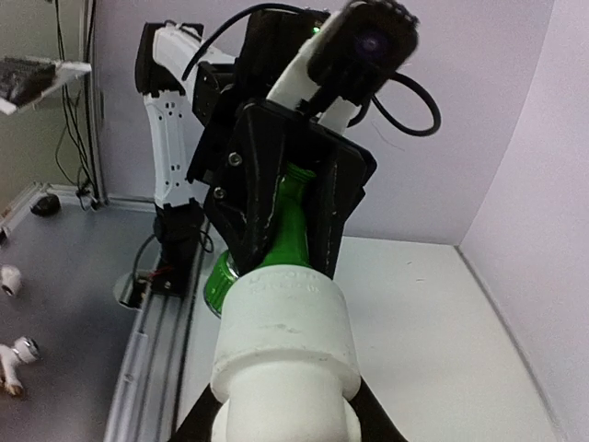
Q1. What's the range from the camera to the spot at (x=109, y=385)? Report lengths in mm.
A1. 384

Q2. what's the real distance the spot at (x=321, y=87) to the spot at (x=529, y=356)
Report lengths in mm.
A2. 790

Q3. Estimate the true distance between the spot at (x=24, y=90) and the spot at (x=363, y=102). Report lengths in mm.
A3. 630

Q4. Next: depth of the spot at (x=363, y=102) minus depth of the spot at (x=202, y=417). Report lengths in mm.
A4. 79

